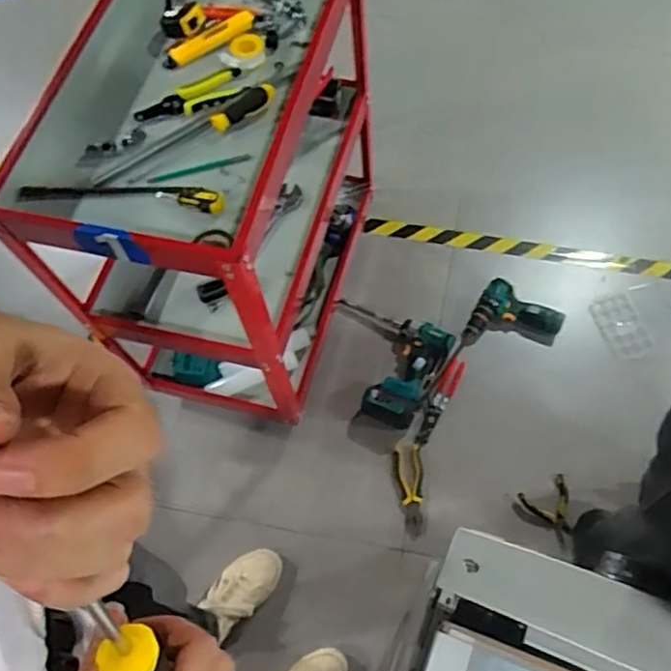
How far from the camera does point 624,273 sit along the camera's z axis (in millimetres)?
1451

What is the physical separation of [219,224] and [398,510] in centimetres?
76.8

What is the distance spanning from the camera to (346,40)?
1.079 m

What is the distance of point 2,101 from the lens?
1520 mm

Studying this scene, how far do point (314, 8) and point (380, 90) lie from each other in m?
0.603

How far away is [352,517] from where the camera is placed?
1.332m

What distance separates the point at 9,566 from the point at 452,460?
1226 mm

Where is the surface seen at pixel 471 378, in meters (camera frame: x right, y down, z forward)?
(0.320, 0.100, 1.422)

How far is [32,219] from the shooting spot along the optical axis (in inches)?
30.38

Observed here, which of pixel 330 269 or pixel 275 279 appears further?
pixel 330 269

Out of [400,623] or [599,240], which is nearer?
[400,623]

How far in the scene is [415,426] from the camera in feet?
4.526

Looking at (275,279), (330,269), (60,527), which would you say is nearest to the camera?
(60,527)

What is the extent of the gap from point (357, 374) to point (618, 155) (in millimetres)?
828

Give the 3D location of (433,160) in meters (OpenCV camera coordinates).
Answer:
(0.263, -0.451, 1.621)

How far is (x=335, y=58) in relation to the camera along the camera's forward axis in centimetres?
112.9

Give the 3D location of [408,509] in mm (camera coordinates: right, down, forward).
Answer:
(162, 371, 1317)

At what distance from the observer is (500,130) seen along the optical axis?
148.8cm

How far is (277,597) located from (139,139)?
905 mm

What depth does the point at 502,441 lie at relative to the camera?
4.448ft

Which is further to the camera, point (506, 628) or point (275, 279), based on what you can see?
point (275, 279)

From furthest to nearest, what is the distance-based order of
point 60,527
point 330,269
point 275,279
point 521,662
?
1. point 330,269
2. point 275,279
3. point 521,662
4. point 60,527

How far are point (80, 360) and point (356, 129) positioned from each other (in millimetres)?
1165
